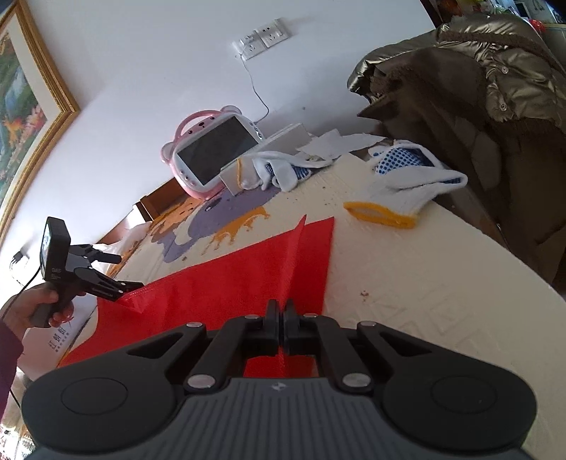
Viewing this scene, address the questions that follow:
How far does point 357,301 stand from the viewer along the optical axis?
0.147m

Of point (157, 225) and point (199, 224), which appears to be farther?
point (157, 225)

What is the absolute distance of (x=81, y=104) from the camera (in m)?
0.708

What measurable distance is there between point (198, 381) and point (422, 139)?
55.2 cm

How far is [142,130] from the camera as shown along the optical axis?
2.627 feet

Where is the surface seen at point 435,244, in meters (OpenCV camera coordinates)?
(0.097, 0.002, 0.142)

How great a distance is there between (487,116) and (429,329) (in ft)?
1.384

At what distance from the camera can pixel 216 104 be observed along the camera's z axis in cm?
79.1

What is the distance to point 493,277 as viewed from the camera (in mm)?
100

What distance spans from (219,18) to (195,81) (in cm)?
25.3

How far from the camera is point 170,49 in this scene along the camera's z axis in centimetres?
67.1

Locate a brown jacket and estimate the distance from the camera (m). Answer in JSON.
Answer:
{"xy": [477, 105], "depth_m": 0.308}

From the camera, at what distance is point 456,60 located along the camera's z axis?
11.44 inches

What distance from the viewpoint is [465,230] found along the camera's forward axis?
0.134 meters

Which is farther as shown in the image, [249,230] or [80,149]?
[80,149]

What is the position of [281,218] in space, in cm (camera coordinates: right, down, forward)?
(0.3, -2.7, 30.7)

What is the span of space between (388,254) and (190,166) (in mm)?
583

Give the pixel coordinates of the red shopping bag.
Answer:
[226,279]

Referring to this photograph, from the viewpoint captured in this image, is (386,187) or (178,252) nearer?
(386,187)
